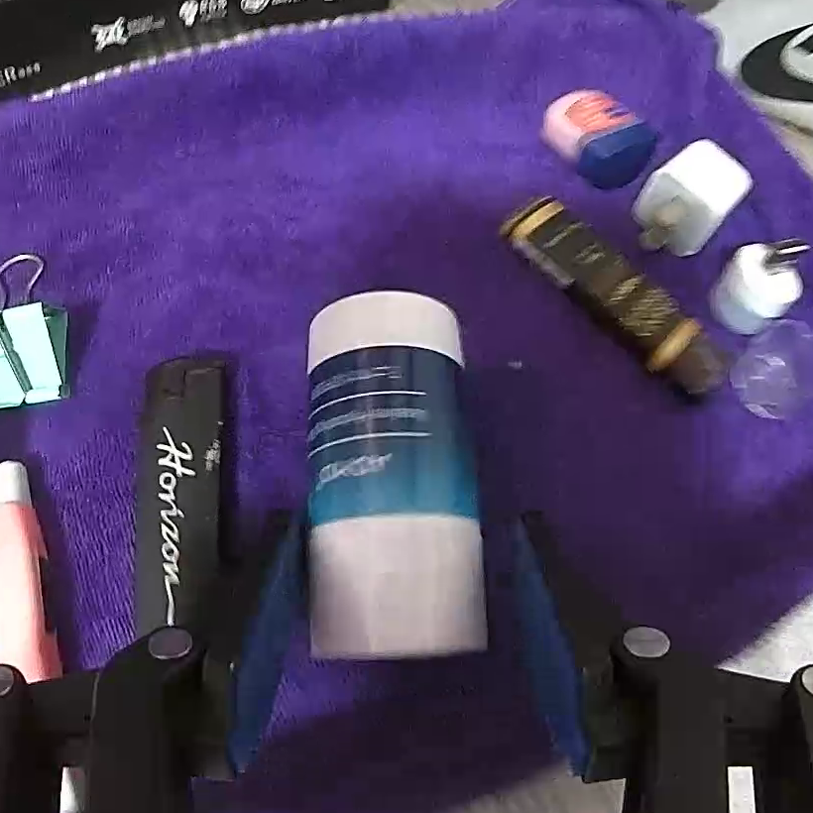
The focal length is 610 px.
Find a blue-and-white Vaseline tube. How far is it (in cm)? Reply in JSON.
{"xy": [392, 472], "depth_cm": 10.6}
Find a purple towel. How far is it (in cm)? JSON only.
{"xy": [318, 159], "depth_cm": 19.1}
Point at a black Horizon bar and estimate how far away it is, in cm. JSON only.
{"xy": [177, 488], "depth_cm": 12.9}
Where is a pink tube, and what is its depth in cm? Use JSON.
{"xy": [15, 555], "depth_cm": 11.6}
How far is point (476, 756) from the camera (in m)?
0.119
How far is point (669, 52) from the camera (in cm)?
20.4
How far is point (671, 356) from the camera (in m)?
0.162
